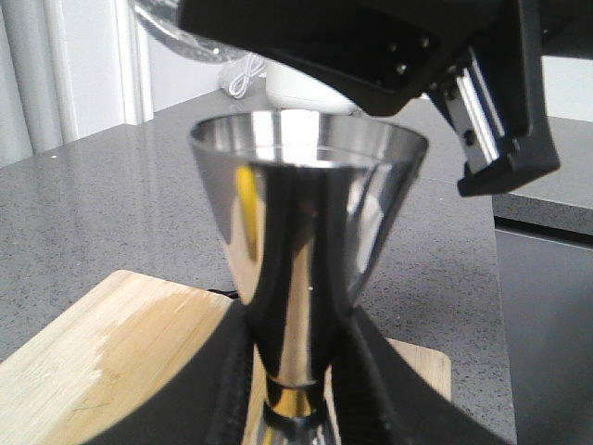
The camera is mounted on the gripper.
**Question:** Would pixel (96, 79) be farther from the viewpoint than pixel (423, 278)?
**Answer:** yep

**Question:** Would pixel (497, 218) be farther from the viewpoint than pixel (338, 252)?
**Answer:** yep

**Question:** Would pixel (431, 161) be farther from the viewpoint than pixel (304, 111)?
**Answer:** yep

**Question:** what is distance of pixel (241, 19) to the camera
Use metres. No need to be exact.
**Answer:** 0.12 m

